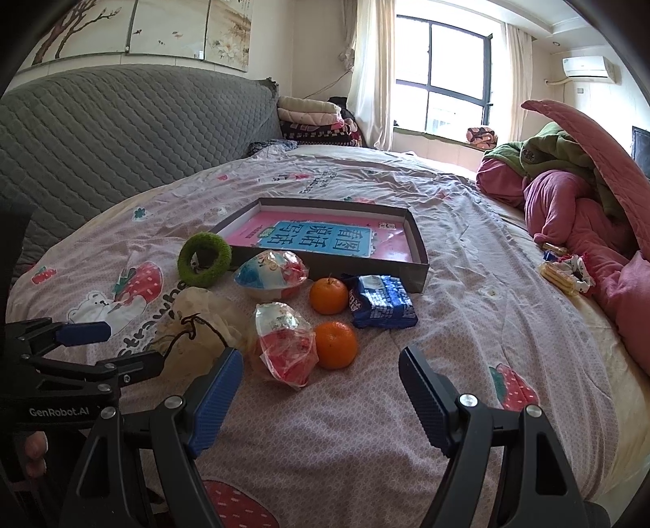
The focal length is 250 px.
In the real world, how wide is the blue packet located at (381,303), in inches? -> 2.3 in
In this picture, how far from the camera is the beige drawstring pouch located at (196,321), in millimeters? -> 167 mm
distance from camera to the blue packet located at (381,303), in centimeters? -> 21.5 cm
